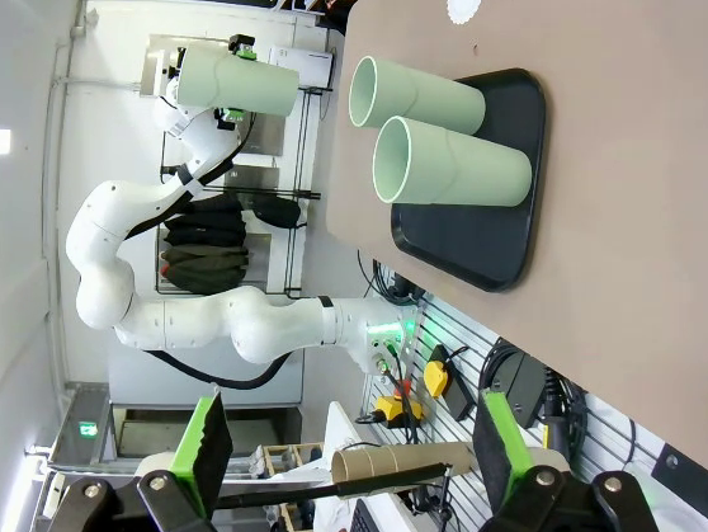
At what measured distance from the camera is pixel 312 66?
4039 mm

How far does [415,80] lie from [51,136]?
14.175 feet

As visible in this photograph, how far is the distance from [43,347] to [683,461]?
189.22 inches

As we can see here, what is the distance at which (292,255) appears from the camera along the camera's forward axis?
4492mm

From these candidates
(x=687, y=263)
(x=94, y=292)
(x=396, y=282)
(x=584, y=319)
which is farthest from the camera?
(x=396, y=282)

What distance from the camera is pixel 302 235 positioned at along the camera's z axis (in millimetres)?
4479

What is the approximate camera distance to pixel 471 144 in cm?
45.0

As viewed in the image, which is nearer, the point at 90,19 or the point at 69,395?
the point at 90,19

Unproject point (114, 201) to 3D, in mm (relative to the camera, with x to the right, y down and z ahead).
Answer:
(-466, -129, 813)

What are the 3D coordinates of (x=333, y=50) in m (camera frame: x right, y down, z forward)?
(-0.192, -2.107, 4.171)

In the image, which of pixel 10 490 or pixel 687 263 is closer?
pixel 687 263

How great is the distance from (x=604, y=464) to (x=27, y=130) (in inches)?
166.31

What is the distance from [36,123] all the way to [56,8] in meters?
1.10

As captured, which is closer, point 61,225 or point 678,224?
point 678,224

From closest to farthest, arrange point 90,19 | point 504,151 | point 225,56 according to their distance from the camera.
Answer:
point 504,151, point 225,56, point 90,19

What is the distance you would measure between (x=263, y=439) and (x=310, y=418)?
848mm

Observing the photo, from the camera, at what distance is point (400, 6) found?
0.79 metres

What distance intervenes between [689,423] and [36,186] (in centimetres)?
451.1

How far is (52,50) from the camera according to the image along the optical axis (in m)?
3.25

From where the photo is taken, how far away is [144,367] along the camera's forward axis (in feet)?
13.16

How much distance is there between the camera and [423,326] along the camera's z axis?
986 mm

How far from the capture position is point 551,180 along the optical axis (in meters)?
0.45

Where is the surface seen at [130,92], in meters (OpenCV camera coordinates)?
(-2.117, -1.671, 3.823)
